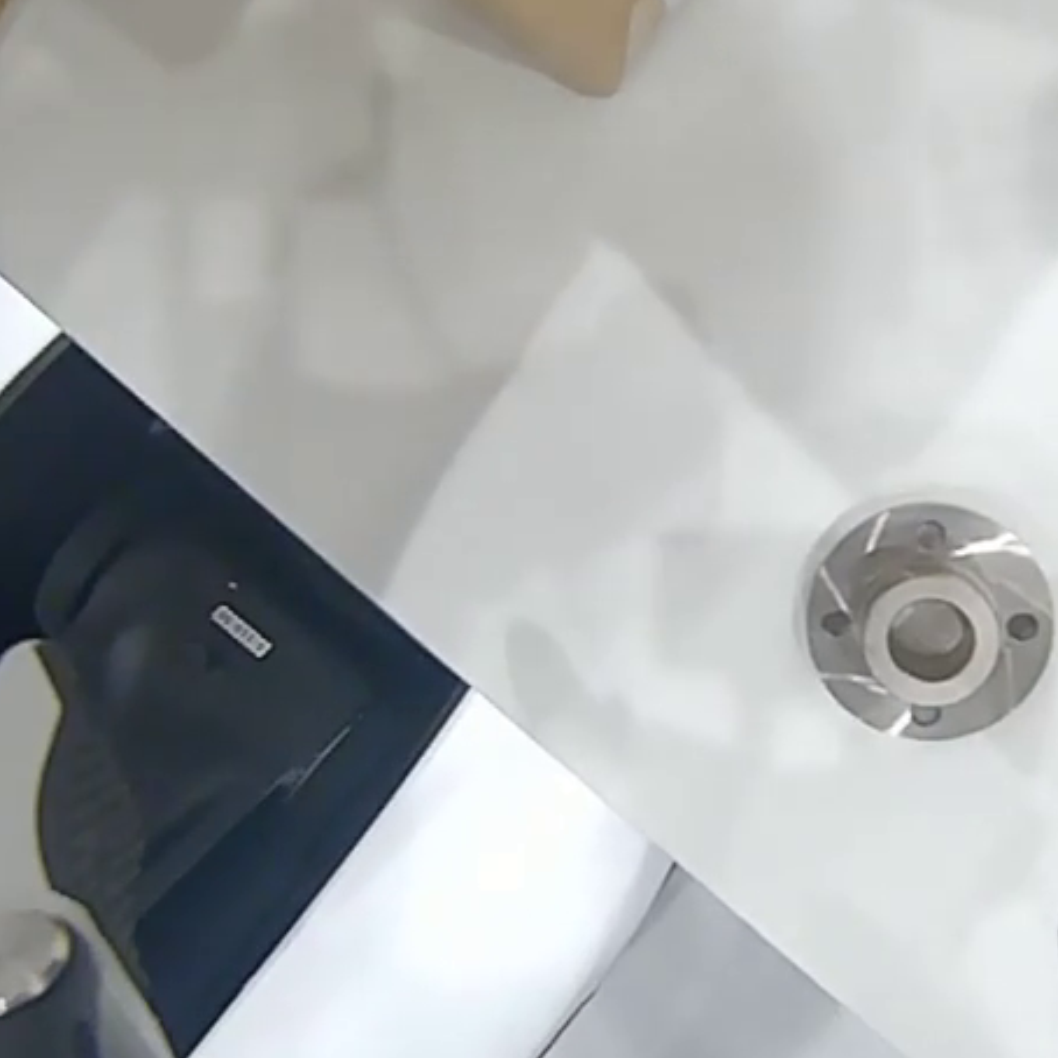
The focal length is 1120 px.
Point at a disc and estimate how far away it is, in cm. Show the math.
Pixel: (933, 616)
Opposite edges: (798, 622), (1054, 622)
Apparent size = 1054 - 798 = 256 px
Physical size ~ 6.0 cm
Depth = focal length * physical size / apparent size = 1120 * 6.0 / 256 = 26.2 cm
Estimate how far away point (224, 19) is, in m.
0.279
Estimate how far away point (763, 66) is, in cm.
25.4
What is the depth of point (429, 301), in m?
0.281
